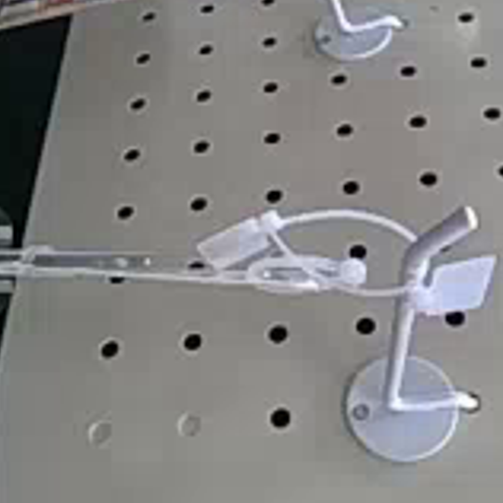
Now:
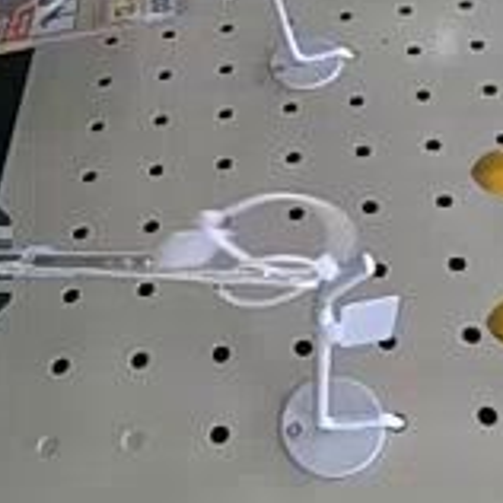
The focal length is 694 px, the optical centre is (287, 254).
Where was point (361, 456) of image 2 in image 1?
[434, 439]
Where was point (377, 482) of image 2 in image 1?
[451, 466]
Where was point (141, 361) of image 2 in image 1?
[194, 343]
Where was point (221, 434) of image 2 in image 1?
[282, 418]
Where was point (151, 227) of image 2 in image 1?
[198, 205]
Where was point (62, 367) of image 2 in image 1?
[111, 351]
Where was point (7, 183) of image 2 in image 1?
[47, 161]
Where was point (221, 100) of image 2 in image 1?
[265, 73]
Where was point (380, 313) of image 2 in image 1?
[472, 276]
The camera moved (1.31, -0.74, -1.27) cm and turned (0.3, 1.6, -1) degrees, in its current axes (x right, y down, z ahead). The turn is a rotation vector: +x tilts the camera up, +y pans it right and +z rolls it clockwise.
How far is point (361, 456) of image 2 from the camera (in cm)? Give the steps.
Same point in image 1: (434, 439)
Lens distortion: small
Without the rotation = (434, 439) rotated by (-0.3, -1.6, 1) degrees = (411, 444)
Parallax in x = 411 - 361 = 50 px
Pixels from centre = 411 - 287 = 124 px
Depth = (focal length × move right - pixels from centre × move ahead) / parallax = (694 × 1.31 - 124 × (-1.27)) / 50 = (909.14 - (-157.48)) / 50 = 1066.62 / 50 = 21.3 cm
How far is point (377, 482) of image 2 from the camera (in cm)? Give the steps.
Same point in image 1: (451, 466)
Lens distortion: small
Without the rotation = (451, 466) rotated by (-0.3, -1.6, 1) degrees = (427, 471)
Parallax in x = 427 - 377 = 50 px
Pixels from centre = 427 - 287 = 140 px
Depth = (focal length × move right - pixels from centre × move ahead) / parallax = (694 × 1.31 - 140 × (-1.27)) / 50 = (909.14 - (-177.8)) / 50 = 1086.94 / 50 = 21.7 cm
